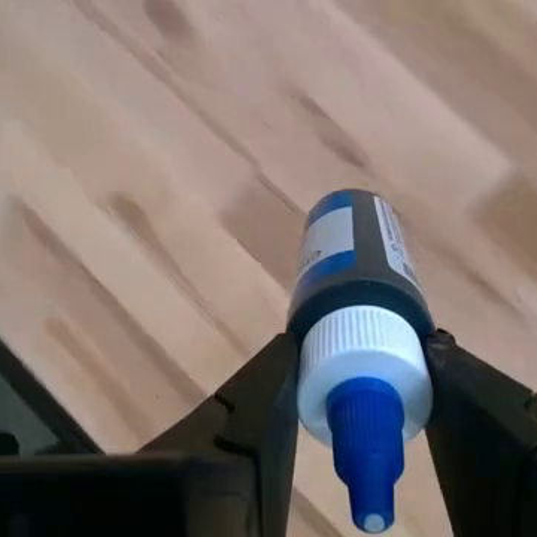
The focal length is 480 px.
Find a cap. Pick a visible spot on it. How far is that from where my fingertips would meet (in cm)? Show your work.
Where the fingertips would meet: at (359, 352), depth ≈ 10.9 cm
Cap: at (363, 403), depth ≈ 8.4 cm
Forward = object depth - fingertip depth = 8.4 - 10.9 = -2.5 cm
Right of the fingertips ≈ -0.2 cm
Down from the fingertips ≈ 0.5 cm
Total distance = sqrt(forward^2 + right^2 + down^2) = sqrt((-2.5)^2 + (-0.2)^2 + 0.5^2) = 2.6 cm
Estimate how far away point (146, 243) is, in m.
0.293
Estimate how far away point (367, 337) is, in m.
0.089
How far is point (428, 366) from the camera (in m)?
0.091
